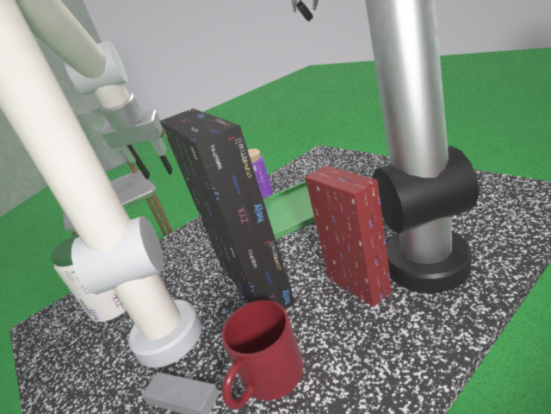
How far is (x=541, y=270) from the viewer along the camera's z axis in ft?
1.673

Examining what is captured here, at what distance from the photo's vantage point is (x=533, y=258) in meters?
0.509

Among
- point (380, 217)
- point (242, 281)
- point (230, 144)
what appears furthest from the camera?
point (242, 281)

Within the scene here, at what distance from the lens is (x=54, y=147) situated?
375 millimetres

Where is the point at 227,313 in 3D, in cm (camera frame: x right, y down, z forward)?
(-7.6, 16.8, 56.9)

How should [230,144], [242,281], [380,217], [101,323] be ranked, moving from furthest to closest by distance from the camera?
[101,323], [242,281], [380,217], [230,144]

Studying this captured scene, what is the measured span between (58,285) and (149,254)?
6.642ft

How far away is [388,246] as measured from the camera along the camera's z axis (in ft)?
1.821

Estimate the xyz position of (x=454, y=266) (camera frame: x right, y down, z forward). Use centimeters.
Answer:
(24.2, 8.0, 48.7)

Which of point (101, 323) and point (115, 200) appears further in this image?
point (101, 323)

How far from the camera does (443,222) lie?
0.472 metres

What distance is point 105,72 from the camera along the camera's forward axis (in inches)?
26.34

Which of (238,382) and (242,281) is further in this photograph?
(242,281)

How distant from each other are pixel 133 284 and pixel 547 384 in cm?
115.0

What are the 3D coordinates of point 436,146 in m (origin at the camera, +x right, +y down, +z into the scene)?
(0.191, -0.072, 0.426)

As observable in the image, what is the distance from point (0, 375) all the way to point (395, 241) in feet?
6.099

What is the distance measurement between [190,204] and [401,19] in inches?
92.36

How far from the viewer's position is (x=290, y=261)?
0.640 meters

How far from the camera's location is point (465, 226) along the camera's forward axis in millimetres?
603

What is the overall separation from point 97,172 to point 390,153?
35.5 centimetres

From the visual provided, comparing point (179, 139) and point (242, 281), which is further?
point (242, 281)

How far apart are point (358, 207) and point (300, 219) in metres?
0.323

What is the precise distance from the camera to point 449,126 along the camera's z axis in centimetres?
261.6
